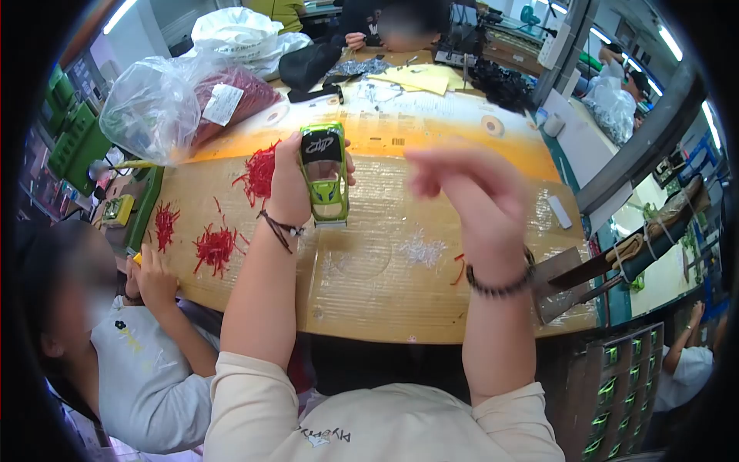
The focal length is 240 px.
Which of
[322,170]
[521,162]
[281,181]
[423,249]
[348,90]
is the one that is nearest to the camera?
[281,181]

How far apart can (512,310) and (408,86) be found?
1.848ft

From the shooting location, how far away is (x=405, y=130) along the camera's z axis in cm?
45.0

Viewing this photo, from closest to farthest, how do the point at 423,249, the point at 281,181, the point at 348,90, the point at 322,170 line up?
the point at 281,181 < the point at 322,170 < the point at 423,249 < the point at 348,90

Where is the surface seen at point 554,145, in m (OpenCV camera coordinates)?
(0.473, -0.255, 0.471)

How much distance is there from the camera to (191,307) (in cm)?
52.4

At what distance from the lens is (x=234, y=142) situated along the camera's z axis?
1.494ft

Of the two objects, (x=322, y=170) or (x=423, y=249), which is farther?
(x=423, y=249)

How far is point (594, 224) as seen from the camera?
0.359 m

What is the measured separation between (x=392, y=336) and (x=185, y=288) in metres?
0.383

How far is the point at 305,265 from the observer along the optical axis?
0.345m

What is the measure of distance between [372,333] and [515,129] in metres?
0.563

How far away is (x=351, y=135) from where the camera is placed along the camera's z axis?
0.444 metres

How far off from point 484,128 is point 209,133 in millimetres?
650

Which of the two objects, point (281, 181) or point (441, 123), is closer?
point (281, 181)

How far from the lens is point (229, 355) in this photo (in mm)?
243

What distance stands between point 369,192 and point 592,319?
0.499m

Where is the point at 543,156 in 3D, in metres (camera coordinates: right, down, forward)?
(0.398, -0.200, 0.444)

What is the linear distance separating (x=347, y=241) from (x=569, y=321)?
409 millimetres

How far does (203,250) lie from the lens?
343 millimetres

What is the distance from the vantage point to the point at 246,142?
0.452 m

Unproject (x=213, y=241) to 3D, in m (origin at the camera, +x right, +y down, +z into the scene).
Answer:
(-0.295, 0.004, 0.348)

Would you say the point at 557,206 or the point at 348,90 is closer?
the point at 557,206
